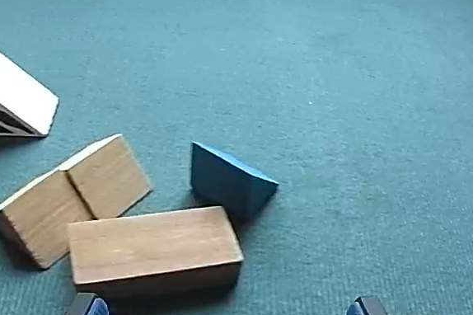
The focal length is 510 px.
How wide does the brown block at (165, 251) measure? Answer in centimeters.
About 2.9 cm.
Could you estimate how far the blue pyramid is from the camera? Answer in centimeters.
About 20.0 cm.
